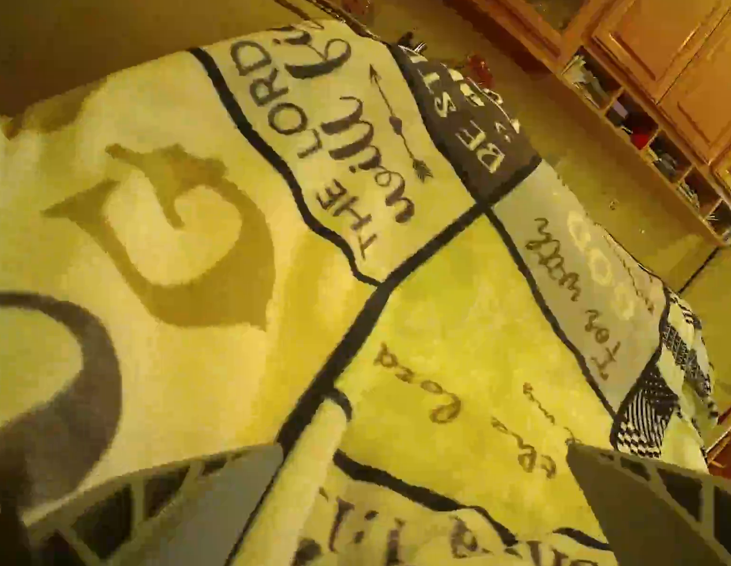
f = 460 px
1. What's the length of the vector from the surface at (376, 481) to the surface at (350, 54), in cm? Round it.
~34 cm
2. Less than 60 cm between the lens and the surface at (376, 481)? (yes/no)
yes
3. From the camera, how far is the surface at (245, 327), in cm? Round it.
~26 cm
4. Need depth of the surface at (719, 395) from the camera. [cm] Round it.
~211 cm
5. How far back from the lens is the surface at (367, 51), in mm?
~404 mm
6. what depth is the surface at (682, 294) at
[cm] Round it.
~247 cm
